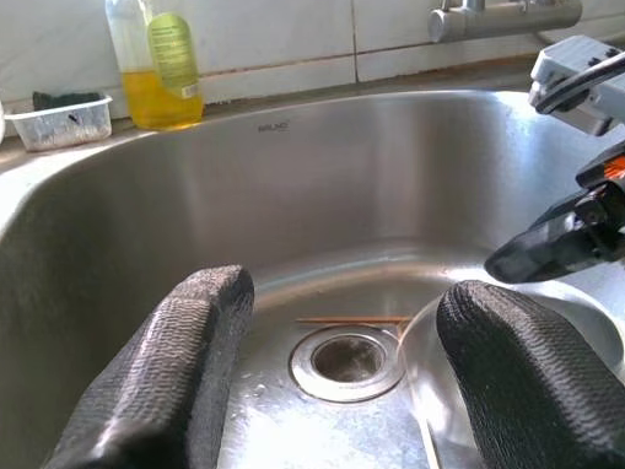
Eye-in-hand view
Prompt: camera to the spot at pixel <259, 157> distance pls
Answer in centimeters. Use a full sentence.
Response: Measured from the camera, the spot at pixel <259, 157> is 49 centimeters away.

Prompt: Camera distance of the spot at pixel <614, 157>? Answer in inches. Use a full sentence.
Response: The range from the camera to the spot at pixel <614, 157> is 9 inches.

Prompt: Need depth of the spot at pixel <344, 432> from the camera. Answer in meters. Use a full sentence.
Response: The z-distance from the camera to the spot at pixel <344, 432> is 0.38 meters.

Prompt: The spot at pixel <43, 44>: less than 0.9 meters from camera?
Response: Yep.

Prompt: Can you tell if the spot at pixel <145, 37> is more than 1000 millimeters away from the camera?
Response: Nope.

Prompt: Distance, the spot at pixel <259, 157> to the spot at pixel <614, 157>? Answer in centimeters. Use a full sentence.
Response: The distance separating the spot at pixel <259, 157> and the spot at pixel <614, 157> is roughly 33 centimeters.

